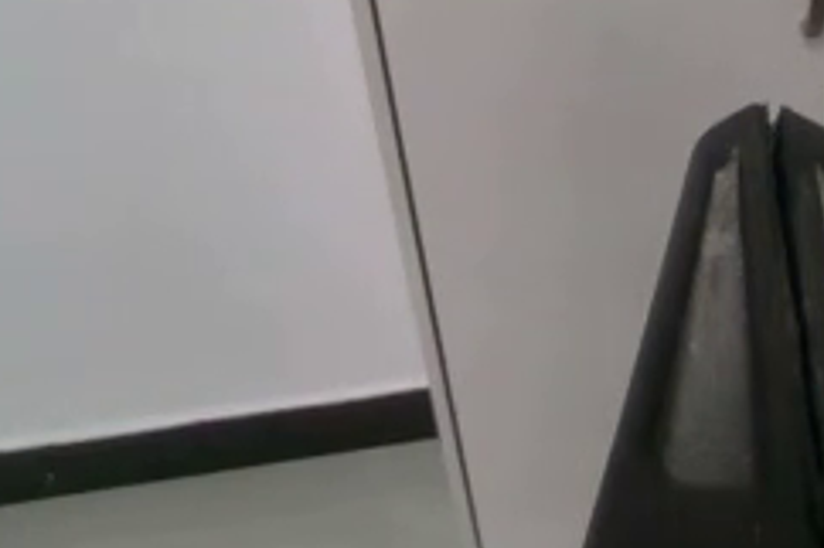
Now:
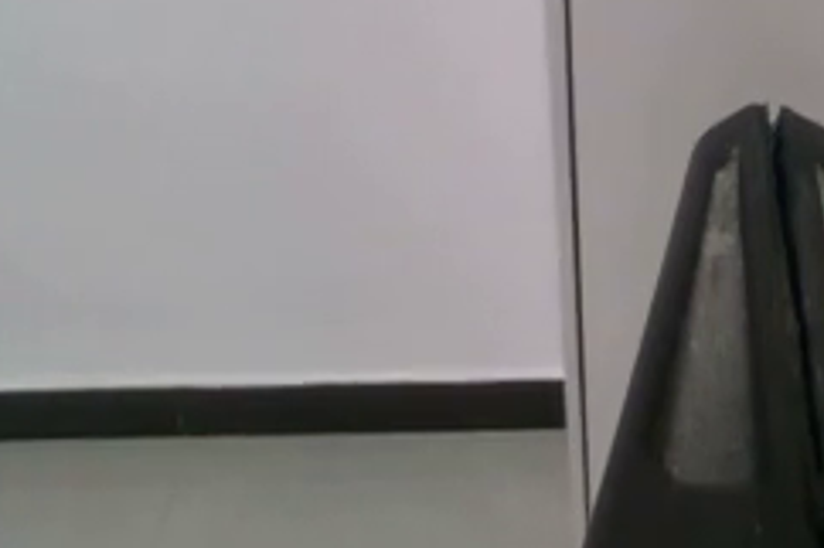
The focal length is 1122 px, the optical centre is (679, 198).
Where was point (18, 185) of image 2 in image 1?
out of view
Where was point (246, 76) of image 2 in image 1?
[72, 116]
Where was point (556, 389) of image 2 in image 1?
[423, 399]
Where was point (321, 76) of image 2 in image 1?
[151, 108]
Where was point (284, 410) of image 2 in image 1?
[157, 453]
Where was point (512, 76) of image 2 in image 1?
[348, 88]
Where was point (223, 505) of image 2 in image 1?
out of view
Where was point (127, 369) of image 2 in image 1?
out of view
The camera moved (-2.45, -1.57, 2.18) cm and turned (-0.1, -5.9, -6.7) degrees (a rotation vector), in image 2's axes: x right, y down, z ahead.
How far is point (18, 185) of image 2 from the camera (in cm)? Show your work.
In image 1: out of view, so can't triangulate
Depth ≈ 84.4 cm
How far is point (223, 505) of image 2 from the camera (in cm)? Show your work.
In image 1: out of view, so can't triangulate
Depth ≈ 98.5 cm
